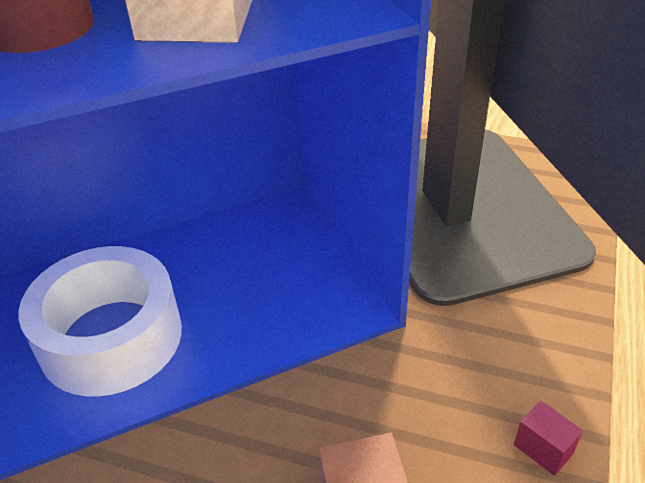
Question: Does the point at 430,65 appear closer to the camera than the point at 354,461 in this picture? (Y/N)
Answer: N.

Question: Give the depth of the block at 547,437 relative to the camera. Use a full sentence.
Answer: Measured from the camera, the block at 547,437 is 44cm away.

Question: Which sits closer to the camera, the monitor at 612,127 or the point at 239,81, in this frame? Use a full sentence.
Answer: Measured from the camera, the closer of the monitor at 612,127 and the point at 239,81 is the monitor at 612,127.

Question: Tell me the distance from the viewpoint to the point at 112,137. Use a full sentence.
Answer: By my estimate, the point at 112,137 is 56cm from the camera.

